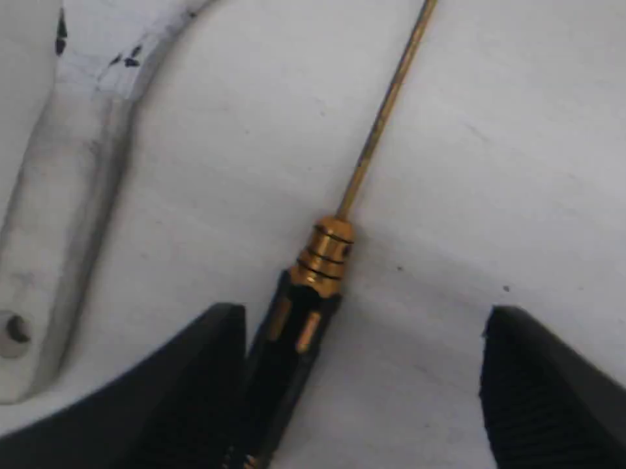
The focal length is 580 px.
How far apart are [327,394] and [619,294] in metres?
0.087

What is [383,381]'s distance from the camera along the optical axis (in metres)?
0.170

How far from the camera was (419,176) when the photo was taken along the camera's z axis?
0.161 metres

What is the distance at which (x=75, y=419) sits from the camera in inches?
2.96

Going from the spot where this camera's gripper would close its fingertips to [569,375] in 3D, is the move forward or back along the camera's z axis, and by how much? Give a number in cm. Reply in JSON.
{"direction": "back", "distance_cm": 3.5}

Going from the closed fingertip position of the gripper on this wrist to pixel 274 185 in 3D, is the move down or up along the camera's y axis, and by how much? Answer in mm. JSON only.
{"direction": "up", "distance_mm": 38}

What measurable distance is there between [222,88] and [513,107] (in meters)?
0.080

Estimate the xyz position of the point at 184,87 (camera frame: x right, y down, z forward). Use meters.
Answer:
(-0.036, -0.041, 0.166)

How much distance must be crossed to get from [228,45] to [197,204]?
0.046m

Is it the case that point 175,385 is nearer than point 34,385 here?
Yes

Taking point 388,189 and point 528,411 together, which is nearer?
point 528,411

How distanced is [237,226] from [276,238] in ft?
0.038

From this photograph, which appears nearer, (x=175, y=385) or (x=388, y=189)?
(x=175, y=385)

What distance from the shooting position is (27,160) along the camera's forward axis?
169 mm

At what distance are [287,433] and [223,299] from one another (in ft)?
0.145

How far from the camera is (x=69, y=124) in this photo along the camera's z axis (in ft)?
0.543

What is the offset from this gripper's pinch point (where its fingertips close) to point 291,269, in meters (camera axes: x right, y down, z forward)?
(-0.017, -0.014, 0.037)

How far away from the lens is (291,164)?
0.165 meters

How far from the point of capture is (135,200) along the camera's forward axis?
6.83 inches

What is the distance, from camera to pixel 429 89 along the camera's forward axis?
15.7 cm

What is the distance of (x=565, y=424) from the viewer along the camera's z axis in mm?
78

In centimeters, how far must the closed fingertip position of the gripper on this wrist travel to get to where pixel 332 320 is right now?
4.9

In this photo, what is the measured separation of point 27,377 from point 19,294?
0.077 ft

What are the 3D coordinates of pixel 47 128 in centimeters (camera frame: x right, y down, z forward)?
(-7.3, -2.9, 16.7)

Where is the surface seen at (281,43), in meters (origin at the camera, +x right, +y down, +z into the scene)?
(-0.009, -0.053, 0.161)
